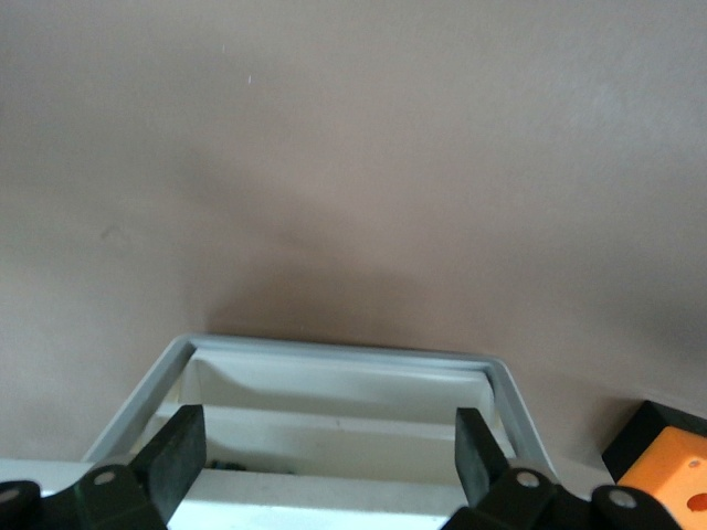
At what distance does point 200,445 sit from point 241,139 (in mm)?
228

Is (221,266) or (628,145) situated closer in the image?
(628,145)

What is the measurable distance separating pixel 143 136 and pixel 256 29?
0.12m

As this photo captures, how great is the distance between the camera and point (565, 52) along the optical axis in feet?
0.90

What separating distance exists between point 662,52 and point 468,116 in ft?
0.41

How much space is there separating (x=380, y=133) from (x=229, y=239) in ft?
0.48

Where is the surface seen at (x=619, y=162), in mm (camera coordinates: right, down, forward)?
(184, -75, 298)

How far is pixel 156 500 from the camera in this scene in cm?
12.1

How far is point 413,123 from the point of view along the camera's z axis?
298 millimetres

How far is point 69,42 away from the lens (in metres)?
0.29

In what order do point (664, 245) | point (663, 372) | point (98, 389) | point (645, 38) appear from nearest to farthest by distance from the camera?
point (645, 38)
point (664, 245)
point (663, 372)
point (98, 389)

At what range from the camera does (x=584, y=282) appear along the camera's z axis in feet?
1.10

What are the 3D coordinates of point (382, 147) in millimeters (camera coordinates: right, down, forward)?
(18, -88, 306)

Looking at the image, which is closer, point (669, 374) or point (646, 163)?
point (646, 163)

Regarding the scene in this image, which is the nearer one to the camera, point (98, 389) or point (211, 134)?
point (211, 134)

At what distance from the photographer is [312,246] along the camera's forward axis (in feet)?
1.12

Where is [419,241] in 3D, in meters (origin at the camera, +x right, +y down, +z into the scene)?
(0.048, -0.022, 0.333)

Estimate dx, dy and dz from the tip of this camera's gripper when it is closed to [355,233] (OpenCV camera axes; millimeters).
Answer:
(9, -90, 170)

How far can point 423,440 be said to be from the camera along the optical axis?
0.29 m

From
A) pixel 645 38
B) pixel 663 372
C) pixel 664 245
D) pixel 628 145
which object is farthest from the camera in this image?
pixel 663 372

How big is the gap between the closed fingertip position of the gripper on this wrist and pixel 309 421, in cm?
14.3

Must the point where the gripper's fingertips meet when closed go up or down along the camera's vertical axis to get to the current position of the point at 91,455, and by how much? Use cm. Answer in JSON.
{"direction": "down", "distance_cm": 4.9}

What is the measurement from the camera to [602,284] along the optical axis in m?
0.34

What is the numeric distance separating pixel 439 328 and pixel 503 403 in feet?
0.25

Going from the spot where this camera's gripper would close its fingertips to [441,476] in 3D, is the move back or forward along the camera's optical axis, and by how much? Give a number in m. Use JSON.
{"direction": "forward", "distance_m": 0.141}

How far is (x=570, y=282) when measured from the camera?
336 mm

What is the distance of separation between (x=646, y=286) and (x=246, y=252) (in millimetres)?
318
